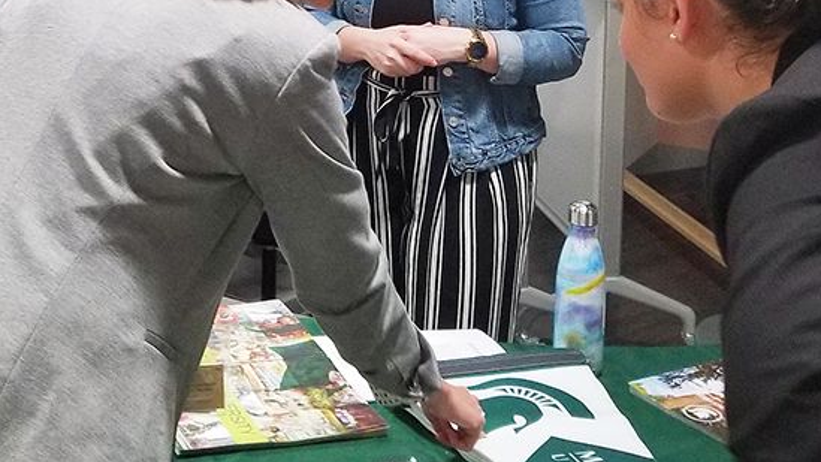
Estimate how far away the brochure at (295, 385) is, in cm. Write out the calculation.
Opposite edges: (178, 421), (387, 422)
Physical size ~ 25.6 cm
Apparent size = sqrt((387 - 178)**2 + (422 - 421)**2) = 209 px
Focal length ~ 1340 px
Distance = focal length * physical size / apparent size = 1340 * 25.6 / 209 = 164.1 cm
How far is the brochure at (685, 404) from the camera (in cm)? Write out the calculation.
Opposite edges: (628, 389), (724, 389)
Physical size ~ 12.0 cm
Apparent size = 724 - 628 = 96 px
Distance = focal length * physical size / apparent size = 1340 * 12.0 / 96 = 167.5 cm
